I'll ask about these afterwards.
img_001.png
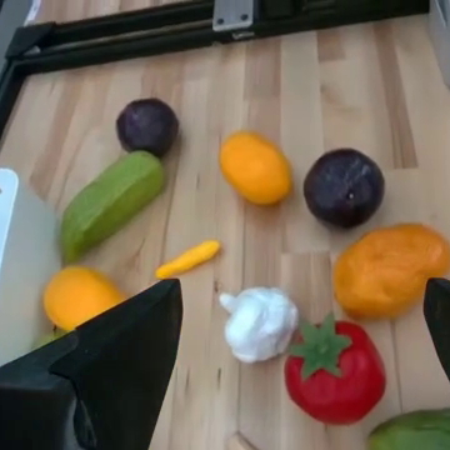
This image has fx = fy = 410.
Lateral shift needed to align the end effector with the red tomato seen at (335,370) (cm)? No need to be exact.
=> right by 3
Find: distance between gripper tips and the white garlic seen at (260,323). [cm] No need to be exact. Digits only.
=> 19
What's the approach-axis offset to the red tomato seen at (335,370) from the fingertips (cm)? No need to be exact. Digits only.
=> 11
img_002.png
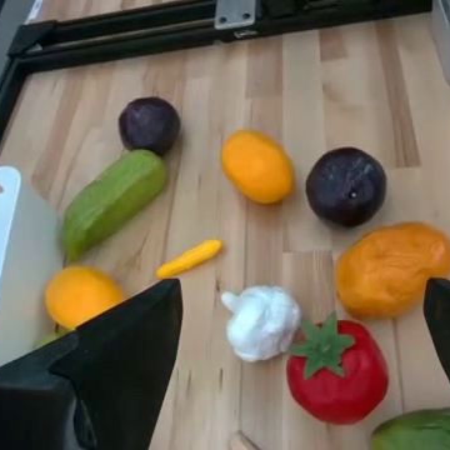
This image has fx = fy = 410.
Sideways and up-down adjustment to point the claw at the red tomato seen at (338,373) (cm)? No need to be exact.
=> right by 3 and down by 11
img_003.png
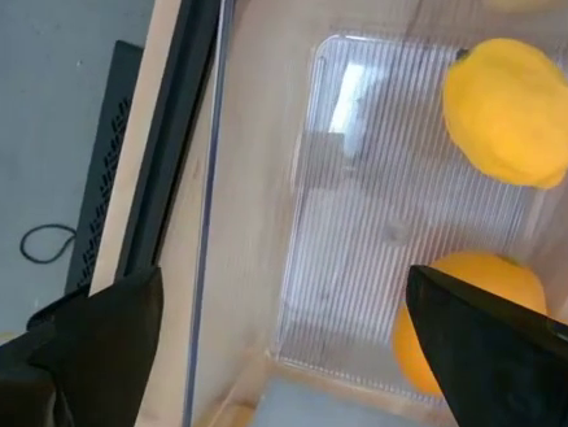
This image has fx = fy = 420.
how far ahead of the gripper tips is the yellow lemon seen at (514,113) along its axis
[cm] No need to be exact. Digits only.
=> 7
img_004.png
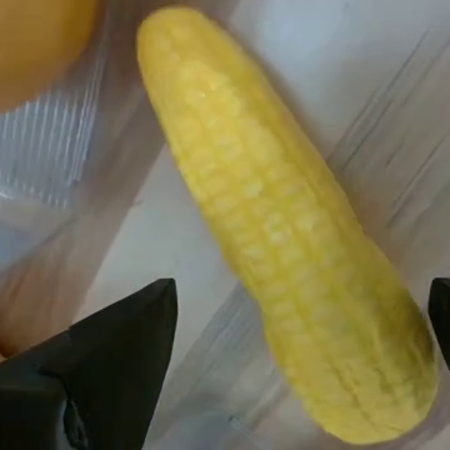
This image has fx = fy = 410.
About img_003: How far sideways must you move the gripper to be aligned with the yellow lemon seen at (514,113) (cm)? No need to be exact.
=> right by 10
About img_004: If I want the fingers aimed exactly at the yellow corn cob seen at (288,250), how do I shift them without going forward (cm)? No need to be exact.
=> left by 0 and up by 2
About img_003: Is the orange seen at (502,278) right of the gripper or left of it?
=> right
